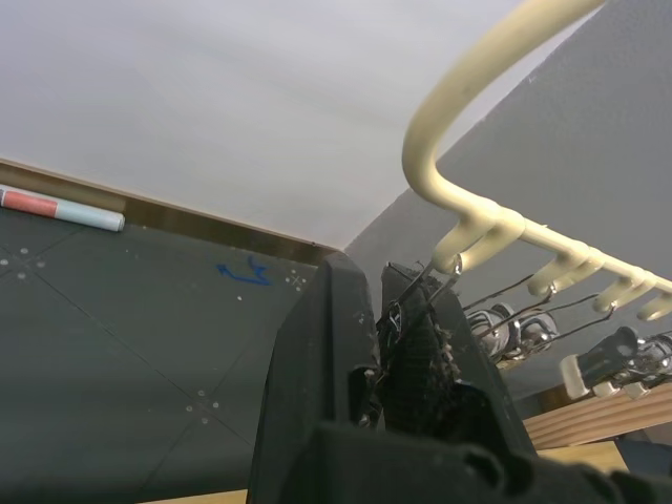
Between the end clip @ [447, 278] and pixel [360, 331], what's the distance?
2.6 centimetres
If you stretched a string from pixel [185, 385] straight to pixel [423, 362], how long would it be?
69.1 centimetres
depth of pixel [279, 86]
59.9 centimetres
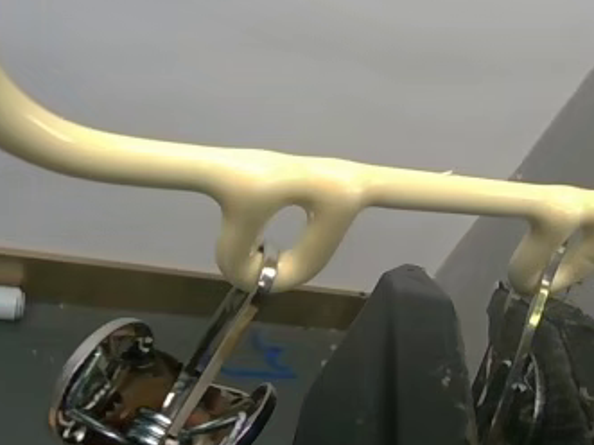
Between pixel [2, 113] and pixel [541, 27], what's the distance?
68.6 centimetres
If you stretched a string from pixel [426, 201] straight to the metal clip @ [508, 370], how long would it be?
2.2 centimetres
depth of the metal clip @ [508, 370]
7.9 centimetres
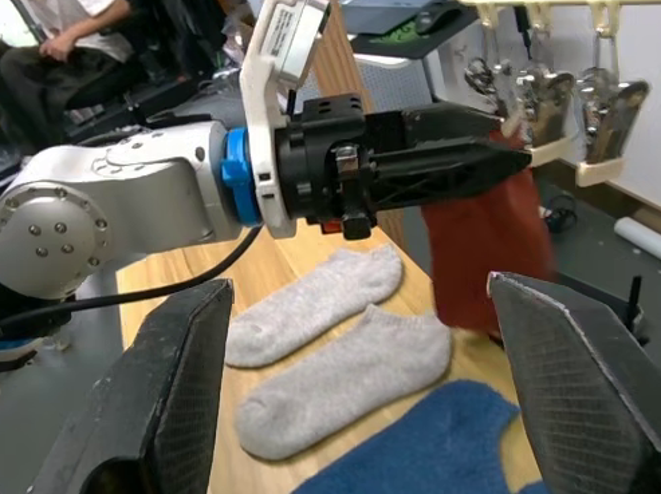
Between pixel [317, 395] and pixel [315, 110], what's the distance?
24.2 centimetres
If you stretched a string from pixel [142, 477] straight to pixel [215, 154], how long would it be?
18.7 centimetres
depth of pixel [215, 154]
23.2 centimetres
